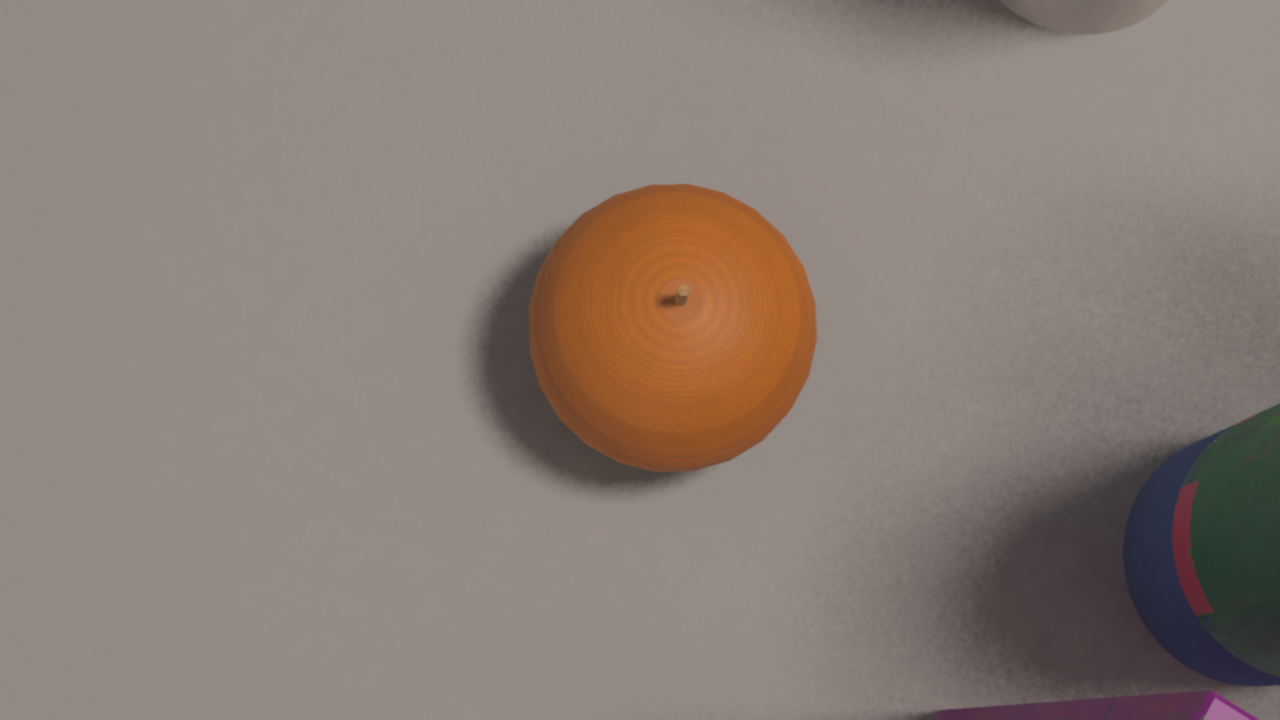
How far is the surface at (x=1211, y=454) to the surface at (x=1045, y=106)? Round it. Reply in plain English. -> Around 11cm.
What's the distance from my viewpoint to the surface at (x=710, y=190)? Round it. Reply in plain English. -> Approximately 46cm.
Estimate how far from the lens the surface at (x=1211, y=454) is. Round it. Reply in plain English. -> 45cm from the camera.
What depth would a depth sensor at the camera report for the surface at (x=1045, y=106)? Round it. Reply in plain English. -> Around 52cm.
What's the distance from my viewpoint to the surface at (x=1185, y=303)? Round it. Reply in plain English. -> Approximately 51cm.
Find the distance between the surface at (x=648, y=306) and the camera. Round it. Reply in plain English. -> Somewhere near 44cm.
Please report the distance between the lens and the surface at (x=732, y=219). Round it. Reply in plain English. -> About 45cm from the camera.
